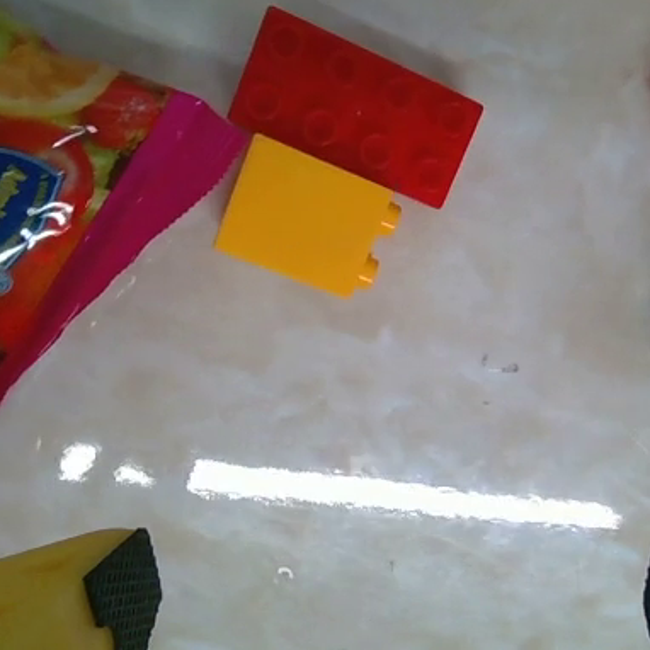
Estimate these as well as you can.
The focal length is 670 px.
Does a band rising from the image's bottom edge touch the yellow brick at <307, 216> before it touches the red brick at <358, 104>?
yes
In pixel coordinates where y counts downward from the top row, which of the red brick at <358, 104> or the yellow brick at <307, 216> has the smaller y value?
the red brick
